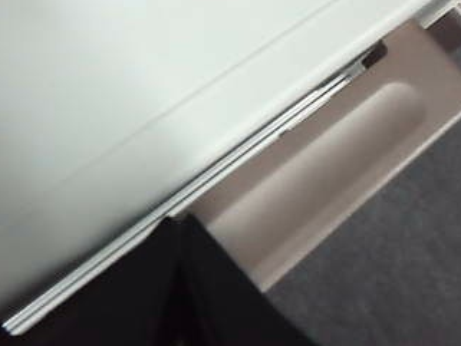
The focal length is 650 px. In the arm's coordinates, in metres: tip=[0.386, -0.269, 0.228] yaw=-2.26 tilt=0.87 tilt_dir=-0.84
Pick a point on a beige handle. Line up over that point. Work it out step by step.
Beige handle: at (342, 162)
Where the gripper would land: (185, 233)
Error right in the picture ≈ 0.036 m
Error up in the picture ≈ 0.018 m
Picture right, in the arm's axes = (cos(yaw), sin(yaw)) = (cos(-2.26), sin(-2.26)) = (-0.636, -0.772)
Picture up, in the arm's axes = (-sin(yaw), cos(yaw)) = (0.772, -0.636)
Move = error right × picture right + error up × picture up = 0.036 × (-0.636, -0.772) + 0.018 × (0.772, -0.636) = (-0.009, -0.039) m
Target = tip + move = (0.386, -0.269) + (-0.009, -0.039) = (0.377, -0.308) m
Length of the move = √((-0.009)² + (-0.039)²) = 0.040 m
Lined up before the move (within 0.02 m)? 0.040 ≥ 0.02, so no
